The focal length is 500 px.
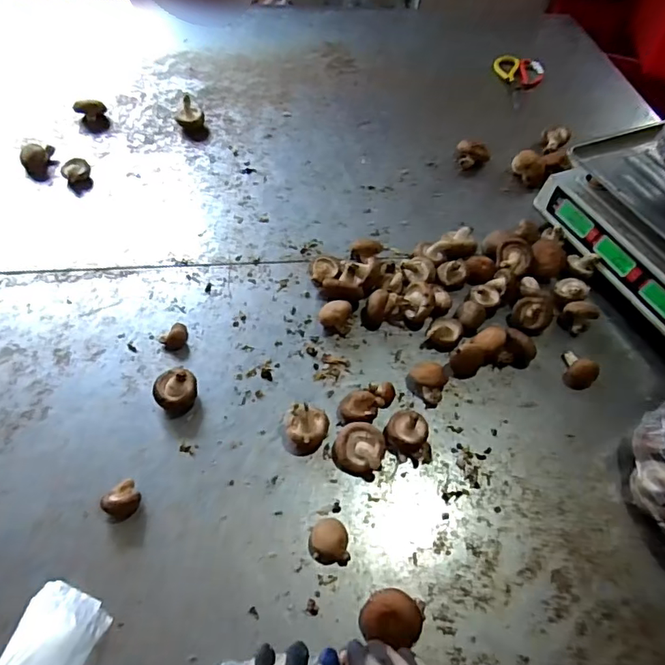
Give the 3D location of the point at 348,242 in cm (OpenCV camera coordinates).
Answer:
(2.4, -13.5, 74.3)

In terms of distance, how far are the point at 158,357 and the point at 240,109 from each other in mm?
554

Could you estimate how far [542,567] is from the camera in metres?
0.499

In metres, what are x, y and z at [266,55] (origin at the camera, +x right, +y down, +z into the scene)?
(-0.138, -0.586, 1.051)

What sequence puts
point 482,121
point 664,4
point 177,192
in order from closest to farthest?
point 177,192
point 482,121
point 664,4

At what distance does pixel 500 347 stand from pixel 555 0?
204.1 cm

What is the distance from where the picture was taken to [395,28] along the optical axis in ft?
4.061

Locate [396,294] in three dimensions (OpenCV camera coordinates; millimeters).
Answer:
(82, -49, 641)

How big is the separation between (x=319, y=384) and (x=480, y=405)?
0.639ft

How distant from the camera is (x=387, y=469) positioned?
0.542 metres

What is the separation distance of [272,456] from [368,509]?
0.117 metres

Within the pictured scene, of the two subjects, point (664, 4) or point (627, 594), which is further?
point (664, 4)

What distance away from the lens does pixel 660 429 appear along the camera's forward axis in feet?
1.725

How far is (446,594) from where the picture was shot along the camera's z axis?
0.479m

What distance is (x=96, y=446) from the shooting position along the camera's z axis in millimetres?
533

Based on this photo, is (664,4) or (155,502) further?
(664,4)

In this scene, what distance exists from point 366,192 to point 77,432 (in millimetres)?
547

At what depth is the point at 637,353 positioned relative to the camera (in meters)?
0.682

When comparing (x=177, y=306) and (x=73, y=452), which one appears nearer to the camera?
(x=73, y=452)

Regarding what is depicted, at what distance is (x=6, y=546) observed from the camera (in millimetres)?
471

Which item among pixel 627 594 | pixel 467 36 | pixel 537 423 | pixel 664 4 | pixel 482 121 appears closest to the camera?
pixel 627 594

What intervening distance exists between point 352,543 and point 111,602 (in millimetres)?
227

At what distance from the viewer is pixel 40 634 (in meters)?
0.414
